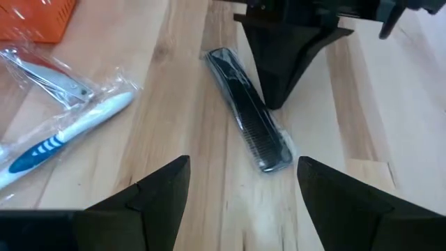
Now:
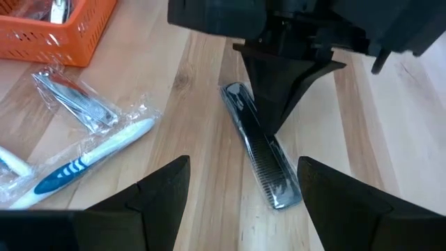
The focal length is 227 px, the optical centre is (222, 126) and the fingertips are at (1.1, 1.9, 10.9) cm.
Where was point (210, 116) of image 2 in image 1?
[192, 86]
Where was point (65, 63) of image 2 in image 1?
[35, 40]
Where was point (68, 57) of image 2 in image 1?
[37, 33]
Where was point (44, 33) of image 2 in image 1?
[7, 8]
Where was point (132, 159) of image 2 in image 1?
[110, 133]
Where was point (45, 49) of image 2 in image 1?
[11, 25]
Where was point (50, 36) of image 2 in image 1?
[14, 11]
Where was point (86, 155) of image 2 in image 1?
[61, 132]
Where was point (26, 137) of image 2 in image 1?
out of view
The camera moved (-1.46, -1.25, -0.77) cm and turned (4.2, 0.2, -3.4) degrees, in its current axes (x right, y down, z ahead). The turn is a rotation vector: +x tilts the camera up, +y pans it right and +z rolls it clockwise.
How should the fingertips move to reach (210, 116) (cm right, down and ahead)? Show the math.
Same point in image 1: (192, 86)
Lens distortion: small
With the camera's turn undone = (192, 86) rotated by (-4.2, -0.2, 3.4) degrees = (193, 101)
Disparity in x = 193 - 210 = -17 px
Pixels from centre = 193 - 222 = -29 px
Depth = (focal length × move right - pixels from centre × move ahead) / disparity = (227 × (-1.46) - (-29) × (-0.77)) / (-17) = (-331.42 - 22.33) / (-17) = -353.75 / (-17) = 20.8 cm
Right of the camera = (x - centre x) × depth / focal length = (210 - 222) × 20.8 / 227 = -1.1 cm
Down from the camera = (y - centre y) × depth / focal length = (116 - 126) × 20.8 / 227 = -0.9 cm
Offset = (right, down, depth) - fingertips = (-1.1, -0.9, 20.8) - (1.1, 1.9, 10.9) = (-2.2, -2.8, 9.9) cm
Between the fingers? no
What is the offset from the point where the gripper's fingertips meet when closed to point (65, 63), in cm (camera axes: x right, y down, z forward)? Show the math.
Same point in image 1: (35, 40)
Lens distortion: small
With the camera's turn undone = (35, 40) rotated by (-4.2, -0.2, 3.4) degrees = (43, 48)
Disparity in x = 43 - 65 = -22 px
Pixels from centre = 43 - 222 = -179 px
Depth = (focal length × move right - pixels from centre × move ahead) / disparity = (227 × (-1.46) - (-179) × (-0.77)) / (-22) = (-331.42 - 137.83) / (-22) = -469.25 / (-22) = 21.3 cm
Right of the camera ≈ -14.9 cm
Down from the camera ≈ -5.9 cm
Offset = (right, down, depth) - fingertips = (-14.9, -5.9, 21.3) - (1.1, 1.9, 10.9) = (-16.0, -7.8, 10.4) cm
Between the fingers? no
